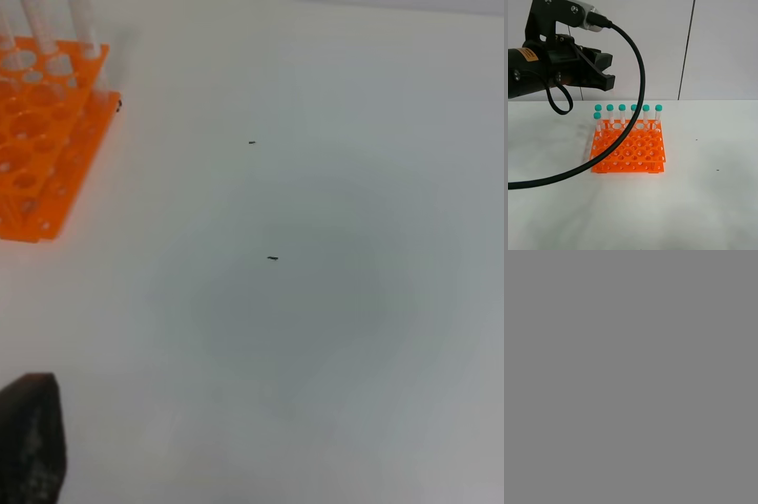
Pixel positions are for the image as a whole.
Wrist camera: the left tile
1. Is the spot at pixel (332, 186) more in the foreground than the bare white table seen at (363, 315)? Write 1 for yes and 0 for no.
0
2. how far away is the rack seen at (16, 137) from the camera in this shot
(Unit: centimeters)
~47.5 cm
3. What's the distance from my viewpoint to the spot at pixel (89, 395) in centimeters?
~40.8 cm
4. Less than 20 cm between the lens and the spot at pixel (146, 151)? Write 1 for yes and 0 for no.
0
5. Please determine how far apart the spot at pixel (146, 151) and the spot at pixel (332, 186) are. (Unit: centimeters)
~16.1 cm
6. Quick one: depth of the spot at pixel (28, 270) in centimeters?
~47.1 cm
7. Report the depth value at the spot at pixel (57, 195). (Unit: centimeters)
~49.0 cm
